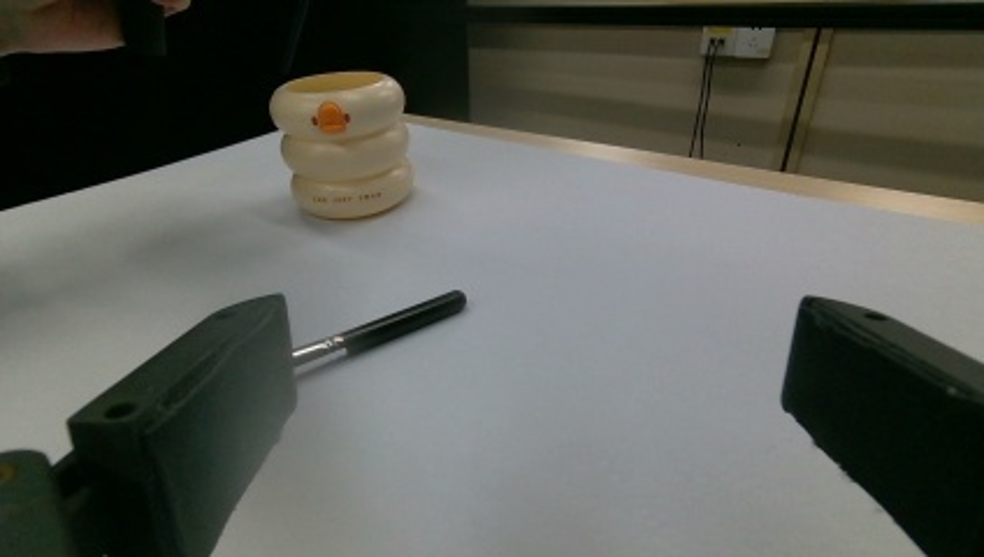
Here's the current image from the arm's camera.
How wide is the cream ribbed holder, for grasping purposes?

I'd say 9.7 centimeters.

